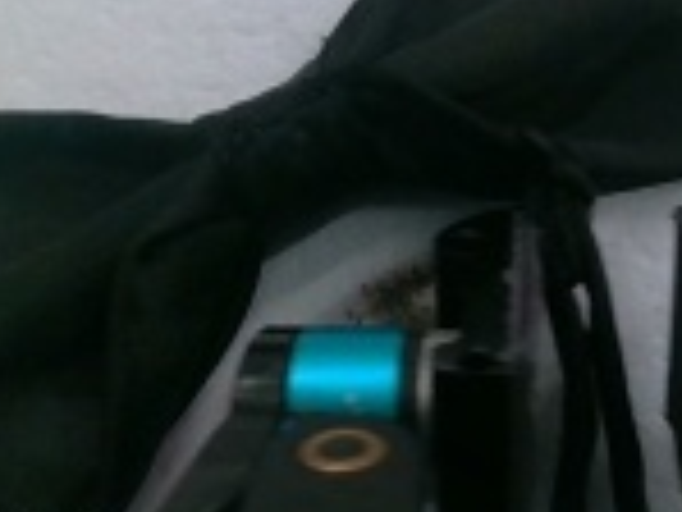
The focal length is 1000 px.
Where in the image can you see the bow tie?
[290,189]

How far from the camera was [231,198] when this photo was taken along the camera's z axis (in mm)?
111

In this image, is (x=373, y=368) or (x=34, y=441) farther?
(x=34, y=441)

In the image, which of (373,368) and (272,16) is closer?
(373,368)

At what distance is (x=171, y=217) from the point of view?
0.109 meters

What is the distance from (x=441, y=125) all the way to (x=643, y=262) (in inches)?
1.21

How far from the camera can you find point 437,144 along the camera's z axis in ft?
0.339

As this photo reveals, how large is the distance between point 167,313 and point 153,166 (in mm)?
16

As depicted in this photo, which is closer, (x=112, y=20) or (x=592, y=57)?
(x=592, y=57)

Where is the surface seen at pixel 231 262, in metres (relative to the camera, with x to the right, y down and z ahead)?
(-0.012, 0.001, 0.113)

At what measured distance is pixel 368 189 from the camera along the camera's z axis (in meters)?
0.118

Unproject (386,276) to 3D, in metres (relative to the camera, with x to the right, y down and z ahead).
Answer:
(0.006, 0.002, 0.116)

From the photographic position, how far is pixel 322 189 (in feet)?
0.376

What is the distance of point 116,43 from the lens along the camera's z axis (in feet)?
0.439

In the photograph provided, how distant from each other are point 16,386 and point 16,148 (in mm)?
26

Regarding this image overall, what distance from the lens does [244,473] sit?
0.074 metres

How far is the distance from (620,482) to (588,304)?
0.69 inches

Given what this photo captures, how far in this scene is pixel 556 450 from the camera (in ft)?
0.312
